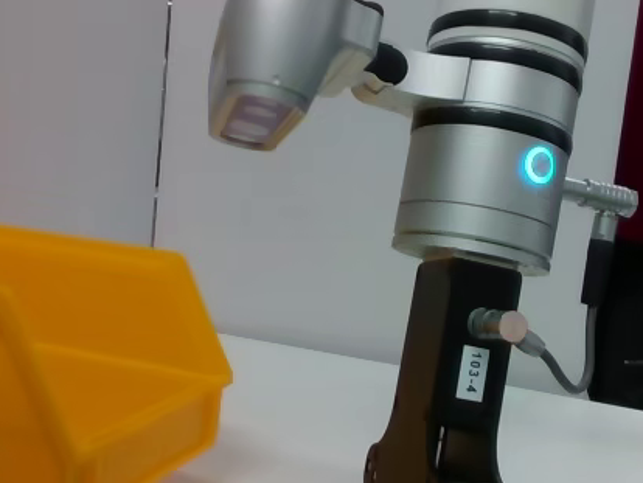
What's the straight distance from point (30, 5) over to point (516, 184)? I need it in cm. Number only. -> 46.3
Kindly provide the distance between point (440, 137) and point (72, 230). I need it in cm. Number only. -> 48.3
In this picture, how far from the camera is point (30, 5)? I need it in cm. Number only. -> 68.7
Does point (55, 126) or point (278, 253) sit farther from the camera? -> point (278, 253)
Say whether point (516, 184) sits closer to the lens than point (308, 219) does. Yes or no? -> Yes.
